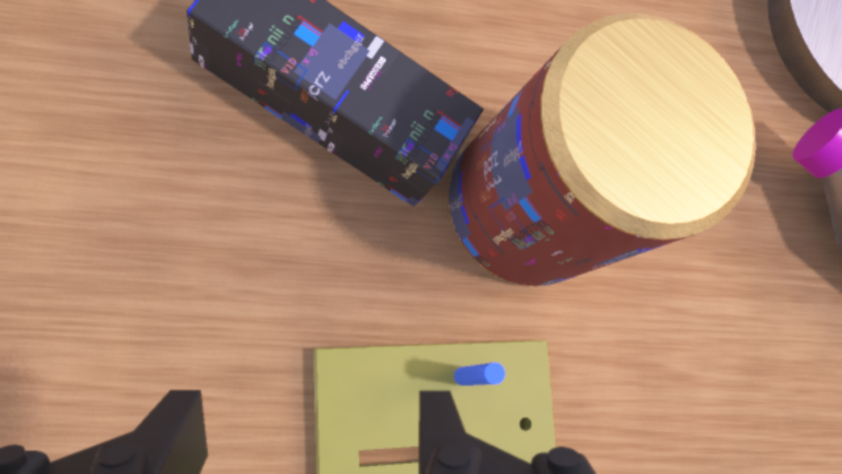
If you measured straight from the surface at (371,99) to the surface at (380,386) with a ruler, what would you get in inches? 4.4
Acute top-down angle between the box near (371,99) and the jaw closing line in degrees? 31
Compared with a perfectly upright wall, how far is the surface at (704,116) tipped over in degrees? 90
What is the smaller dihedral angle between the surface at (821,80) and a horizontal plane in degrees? 72
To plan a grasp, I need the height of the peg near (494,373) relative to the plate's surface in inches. 1.5
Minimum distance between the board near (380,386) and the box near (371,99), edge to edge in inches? 2.3
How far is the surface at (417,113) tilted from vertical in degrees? 90
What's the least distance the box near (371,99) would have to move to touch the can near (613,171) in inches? 0.2
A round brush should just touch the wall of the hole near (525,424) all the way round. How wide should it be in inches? 0.2
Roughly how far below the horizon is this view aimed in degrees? 72
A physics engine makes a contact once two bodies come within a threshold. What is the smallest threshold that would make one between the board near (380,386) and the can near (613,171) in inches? 0.9
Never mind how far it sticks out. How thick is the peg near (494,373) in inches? 0.3
